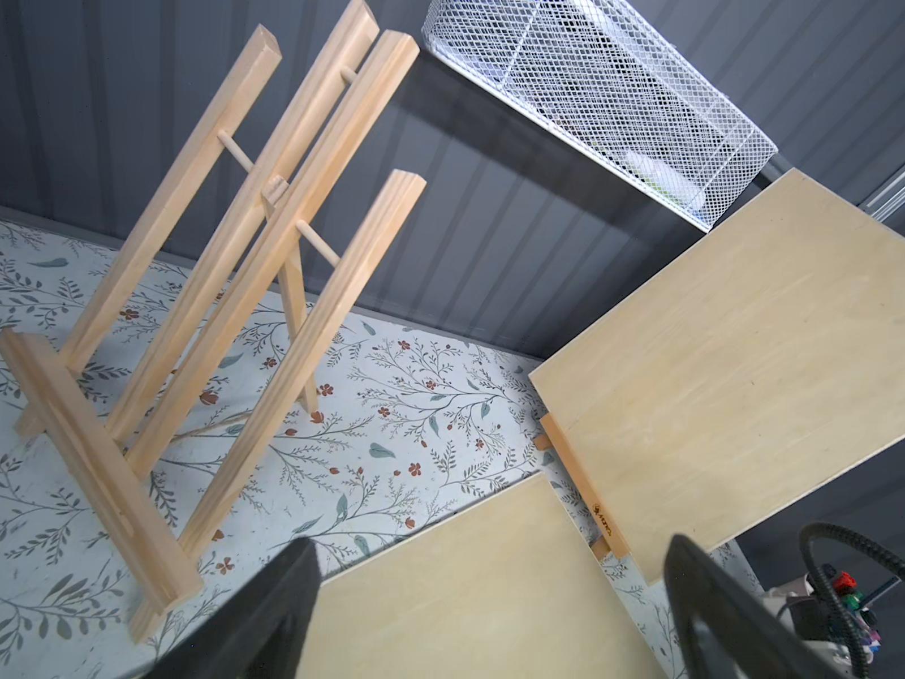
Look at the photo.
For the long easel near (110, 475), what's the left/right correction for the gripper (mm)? About 245 millimetres to the left.
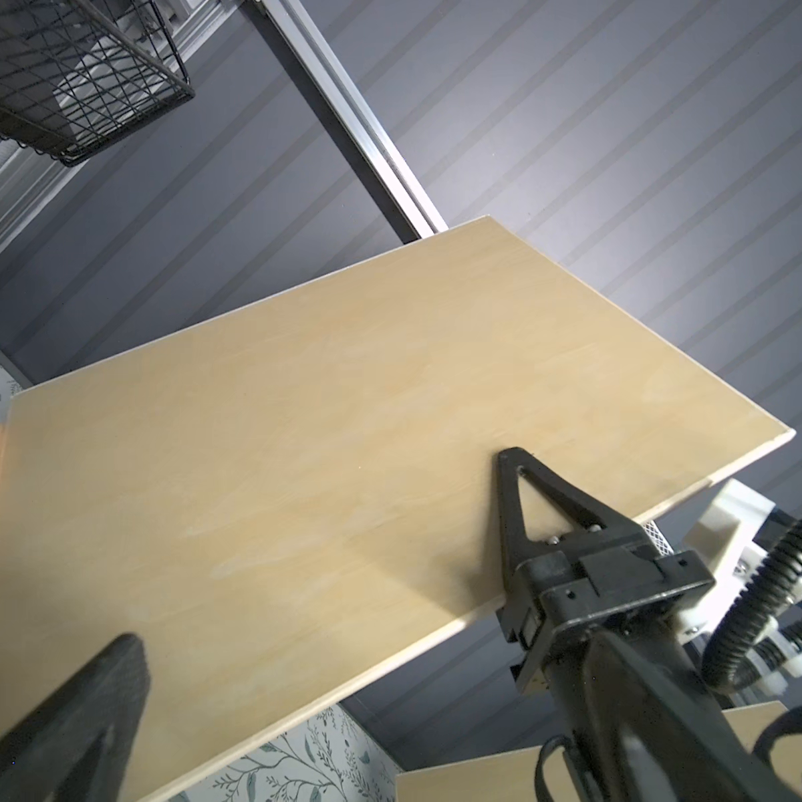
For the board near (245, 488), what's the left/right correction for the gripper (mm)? About 67 millimetres to the left.
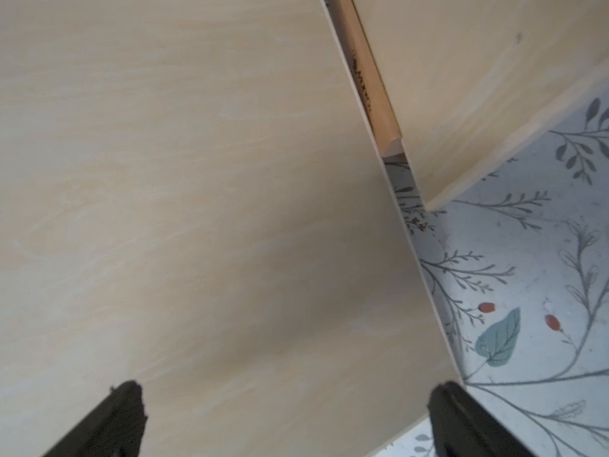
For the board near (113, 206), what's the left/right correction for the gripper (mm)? About 79 millimetres to the left.
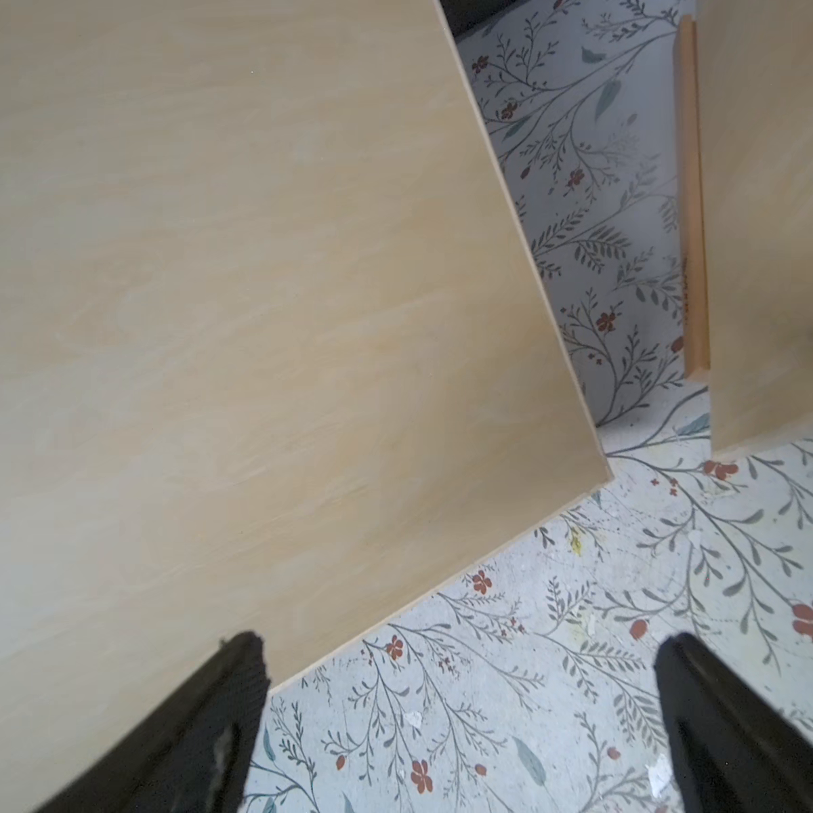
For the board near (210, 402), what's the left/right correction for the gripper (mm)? About 84 millimetres to the left.
